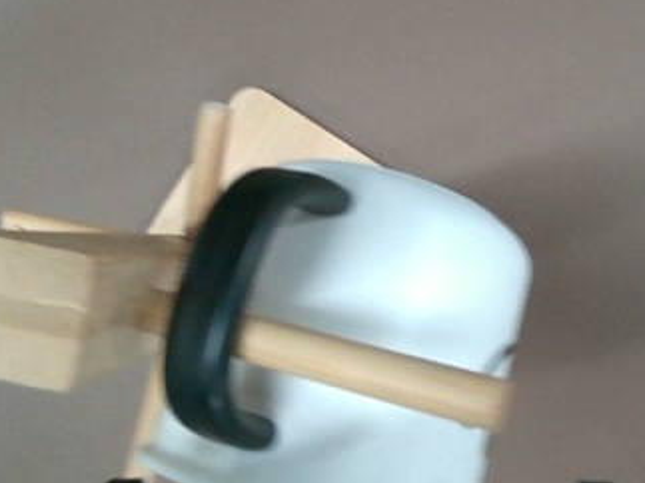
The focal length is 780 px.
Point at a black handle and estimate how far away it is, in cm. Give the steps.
Pixel: (230, 246)
Endpoints: (202, 436), (289, 170)
Size in the image = sqrt((289 - 202)**2 + (436 - 170)**2) = 280 px
Physical size ~ 5.8 cm
Depth = focal length * physical size / size in the image = 780 * 5.8 / 280 = 16.2 cm
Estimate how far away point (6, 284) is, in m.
0.136
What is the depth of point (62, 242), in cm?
14.9
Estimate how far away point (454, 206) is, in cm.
19.8
